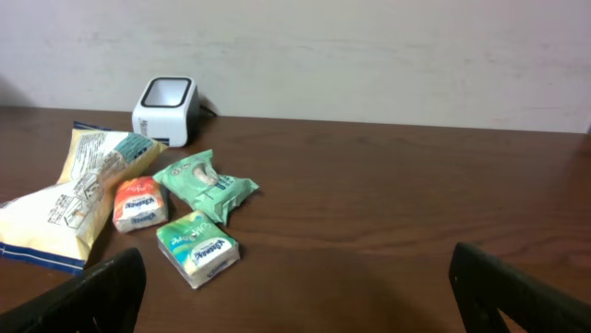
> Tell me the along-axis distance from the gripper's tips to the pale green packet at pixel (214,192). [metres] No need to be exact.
0.22
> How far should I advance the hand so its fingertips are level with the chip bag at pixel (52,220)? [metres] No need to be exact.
0.16
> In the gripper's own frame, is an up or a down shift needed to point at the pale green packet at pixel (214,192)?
down
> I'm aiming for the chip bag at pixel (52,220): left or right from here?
left
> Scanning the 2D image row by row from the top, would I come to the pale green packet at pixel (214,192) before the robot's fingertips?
yes
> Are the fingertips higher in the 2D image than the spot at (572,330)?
yes
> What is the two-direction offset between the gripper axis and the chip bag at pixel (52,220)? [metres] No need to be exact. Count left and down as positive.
(0.23, 0.09)
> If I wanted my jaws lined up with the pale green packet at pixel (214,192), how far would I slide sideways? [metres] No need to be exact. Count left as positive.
0.09
